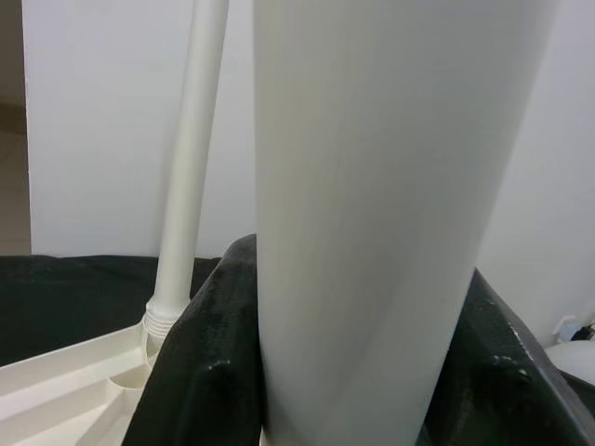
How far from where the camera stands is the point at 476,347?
0.06 m

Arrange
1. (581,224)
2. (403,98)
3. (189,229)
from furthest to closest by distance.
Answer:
(581,224) → (189,229) → (403,98)

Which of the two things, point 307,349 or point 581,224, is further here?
point 581,224

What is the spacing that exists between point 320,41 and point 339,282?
0.108ft

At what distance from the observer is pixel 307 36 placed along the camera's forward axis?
51mm

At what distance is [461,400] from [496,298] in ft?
0.06

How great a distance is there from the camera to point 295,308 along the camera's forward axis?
56 mm

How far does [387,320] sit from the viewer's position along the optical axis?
2.11 inches

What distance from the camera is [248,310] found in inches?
2.44

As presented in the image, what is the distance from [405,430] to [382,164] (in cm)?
4.4

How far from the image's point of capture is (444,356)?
6.0cm

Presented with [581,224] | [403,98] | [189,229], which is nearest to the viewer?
[403,98]

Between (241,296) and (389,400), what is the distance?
0.03m

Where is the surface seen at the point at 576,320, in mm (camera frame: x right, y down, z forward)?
(641, 228, 873)

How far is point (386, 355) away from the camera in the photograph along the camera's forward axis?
0.181ft

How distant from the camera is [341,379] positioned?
0.186ft

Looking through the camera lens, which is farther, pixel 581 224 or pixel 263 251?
pixel 581 224

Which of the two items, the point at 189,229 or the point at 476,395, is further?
the point at 189,229

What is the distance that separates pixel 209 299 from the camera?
63 millimetres

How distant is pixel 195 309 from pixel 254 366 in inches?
0.51

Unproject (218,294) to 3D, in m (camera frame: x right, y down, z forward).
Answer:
(-0.014, 0.012, 0.064)

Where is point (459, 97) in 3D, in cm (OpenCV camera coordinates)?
(2.2, -1.7, 5.2)
